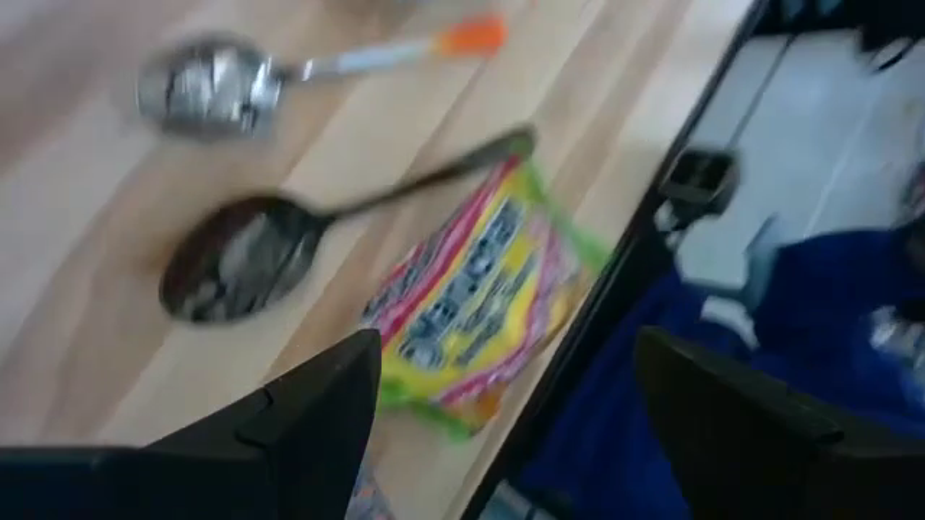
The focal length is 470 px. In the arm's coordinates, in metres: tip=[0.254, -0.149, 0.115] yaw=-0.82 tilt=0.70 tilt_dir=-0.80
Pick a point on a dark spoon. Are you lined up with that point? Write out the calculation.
Dark spoon: pixel (247, 260)
Going straight down, the gripper lands at: (310, 241)
Gap right in the picture ≈ -0.028 m
Gap up in the picture ≈ 0.000 m
Picture right, in the arm's axes = (cos(yaw), sin(yaw)) = (cos(-0.82), sin(-0.82)) = (0.682, -0.731)
Picture up, in the arm's axes = (-sin(yaw), cos(yaw)) = (0.731, 0.682)
Move = gap right × picture right + gap up × picture up = -0.028 × (0.682, -0.731) + 0.000 × (0.731, 0.682) = (-0.019, 0.020) m
New position = tip + move = (0.254, -0.149) + (-0.019, 0.020) = (0.235, -0.129) m
Length of the move = √((-0.019)² + 0.020²) = 0.028 m
Lined up (within 0.02 m)? 0.028 ≥ 0.02, so no
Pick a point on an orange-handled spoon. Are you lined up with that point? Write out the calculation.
Orange-handled spoon: pixel (217, 88)
Going straight down, the gripper lands at: (310, 241)
Gap right in the picture ≈ -0.029 m
Gap up in the picture ≈ 0.058 m
Picture right, in the arm's axes = (cos(yaw), sin(yaw)) = (cos(-0.82), sin(-0.82)) = (0.682, -0.731)
Picture up, in the arm's axes = (-sin(yaw), cos(yaw)) = (0.731, 0.682)
Move = gap right × picture right + gap up × picture up = -0.029 × (0.682, -0.731) + 0.058 × (0.731, 0.682) = (0.023, 0.061) m
New position = tip + move = (0.254, -0.149) + (0.023, 0.061) = (0.277, -0.088) m
Length of the move = √(0.023² + 0.061²) = 0.065 m
Lined up (within 0.02 m)? 0.065 ≥ 0.02, so no
